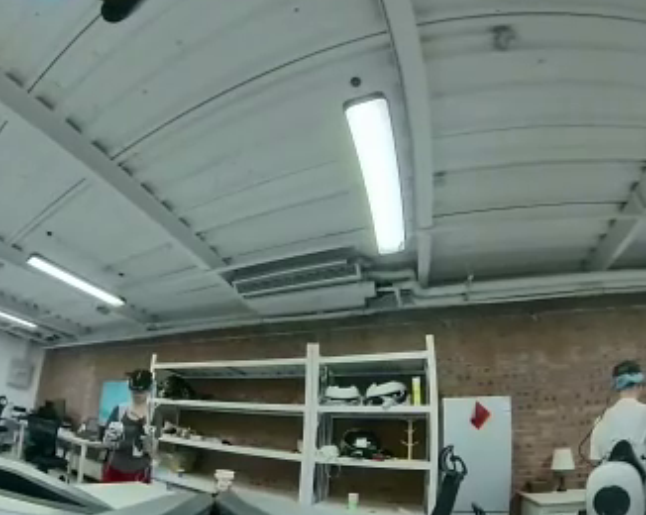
Prompt: How do the spot at pixel 310,143 and the spot at pixel 191,290 compare, which is closer to the camera?
Response: spot at pixel 310,143

Prompt: What depth would a depth sensor at the camera report for the spot at pixel 38,216 (m)? A rough figure will do. Leave out the unit.
Response: 2.0

Prompt: Range to the spot at pixel 377,234 (m)? A rough figure will do. Leave out the unit.
Response: 2.2

Prompt: In terms of distance to the camera, which is greater: the spot at pixel 452,177 or the spot at pixel 125,84?
Response: spot at pixel 452,177

